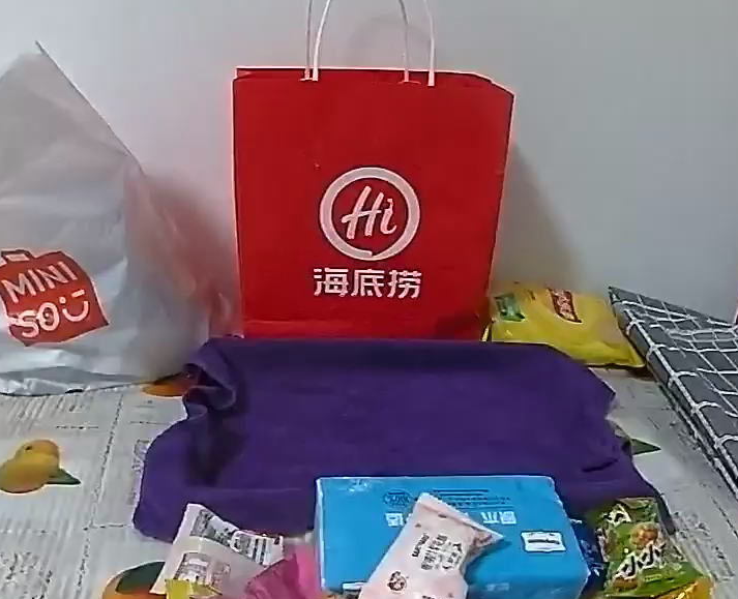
<question>Is the point at (521, 597) nearer to the camera than the point at (248, 55), or the other way round?</question>
<answer>The point at (521, 597)</answer>
<question>Report the depth value at the point at (657, 141).</question>
<answer>Approximately 69.9cm</answer>
<question>Can you tell how far the point at (636, 241) is from the camera?</question>
<answer>Approximately 74.9cm</answer>
<question>Is the point at (106, 59) nearer than 77cm to the camera or not? (yes/no)</question>
<answer>Yes</answer>
<question>I'd like to know the distance between the point at (413, 187) and the point at (657, 141).</question>
<answer>Approximately 35.9cm</answer>
<question>The point at (248, 55) to the point at (106, 59), how far?</question>
<answer>Approximately 14.2cm</answer>
<question>Has the point at (150, 118) got more than 100cm of space between it and the camera? (yes/no)</question>
<answer>No</answer>
